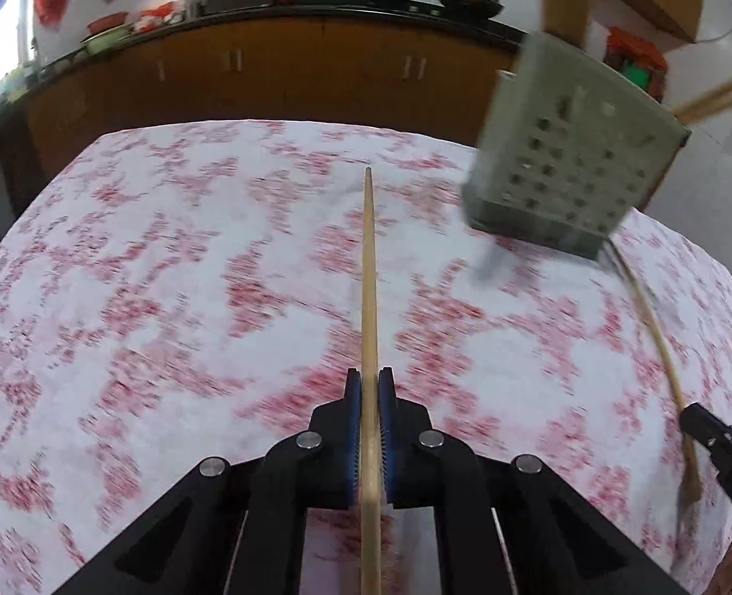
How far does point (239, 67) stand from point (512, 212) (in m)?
1.386

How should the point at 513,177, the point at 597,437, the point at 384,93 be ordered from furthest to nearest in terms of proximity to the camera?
the point at 384,93
the point at 513,177
the point at 597,437

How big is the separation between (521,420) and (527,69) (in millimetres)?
182

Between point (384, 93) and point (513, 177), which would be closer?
point (513, 177)

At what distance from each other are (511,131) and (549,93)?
0.115 feet

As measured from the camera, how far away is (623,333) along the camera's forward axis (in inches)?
6.61

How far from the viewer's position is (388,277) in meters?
0.170

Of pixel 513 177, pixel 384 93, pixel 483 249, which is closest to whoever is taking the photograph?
pixel 513 177

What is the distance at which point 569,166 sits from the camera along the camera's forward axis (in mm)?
158

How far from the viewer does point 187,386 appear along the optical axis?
11.8cm

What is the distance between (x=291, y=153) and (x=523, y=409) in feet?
0.830

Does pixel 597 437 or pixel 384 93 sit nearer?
pixel 597 437

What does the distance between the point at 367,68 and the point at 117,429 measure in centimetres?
135.1

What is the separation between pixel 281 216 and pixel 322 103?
1.246m

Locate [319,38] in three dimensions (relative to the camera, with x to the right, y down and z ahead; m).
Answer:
(-0.188, -1.021, 0.917)

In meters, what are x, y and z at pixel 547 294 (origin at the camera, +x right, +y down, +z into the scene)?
(0.117, -0.002, 0.179)

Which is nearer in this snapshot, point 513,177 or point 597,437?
point 597,437

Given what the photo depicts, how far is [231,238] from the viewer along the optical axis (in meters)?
0.175

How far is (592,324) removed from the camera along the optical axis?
17.0 centimetres

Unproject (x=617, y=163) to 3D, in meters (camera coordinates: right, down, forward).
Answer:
(0.167, -0.089, 0.145)

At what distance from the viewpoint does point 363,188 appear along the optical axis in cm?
21.9

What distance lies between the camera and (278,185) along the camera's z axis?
0.212m

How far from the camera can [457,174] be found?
0.836 ft
